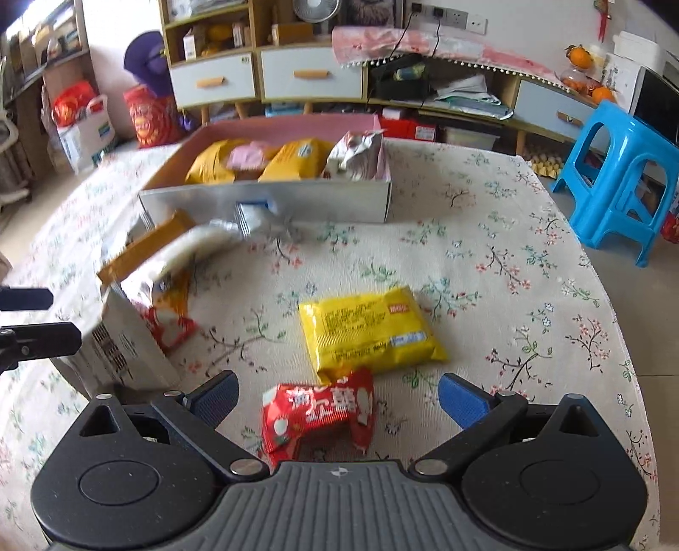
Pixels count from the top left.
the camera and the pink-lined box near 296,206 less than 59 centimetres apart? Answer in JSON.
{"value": true}
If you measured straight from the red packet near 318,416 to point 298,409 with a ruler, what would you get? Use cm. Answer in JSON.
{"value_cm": 1.2}
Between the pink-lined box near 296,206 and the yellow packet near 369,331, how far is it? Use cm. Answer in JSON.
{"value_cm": 14.7}
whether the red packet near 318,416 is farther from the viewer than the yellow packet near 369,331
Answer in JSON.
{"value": false}
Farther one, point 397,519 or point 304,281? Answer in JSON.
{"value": "point 304,281"}
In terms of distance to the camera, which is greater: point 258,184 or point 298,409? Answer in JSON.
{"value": "point 258,184"}
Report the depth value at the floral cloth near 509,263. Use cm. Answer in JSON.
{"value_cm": 26.3}
